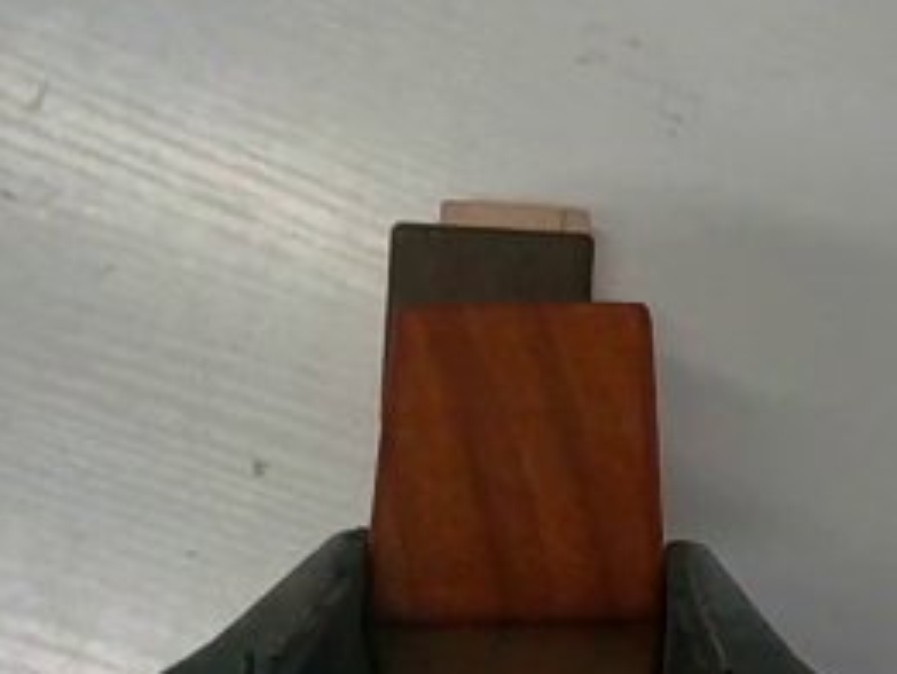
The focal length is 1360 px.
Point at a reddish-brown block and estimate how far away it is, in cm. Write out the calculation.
Position in the image: (524, 496)
Endpoints: (372, 550), (661, 550)
Size in the image = 661 - 372 = 289 px
True size ~ 2.9 cm
Depth = focal length * true size / size in the image = 1360 * 2.9 / 289 = 13.6 cm
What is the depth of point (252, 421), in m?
0.283
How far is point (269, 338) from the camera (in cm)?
28.4
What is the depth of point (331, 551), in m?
0.140
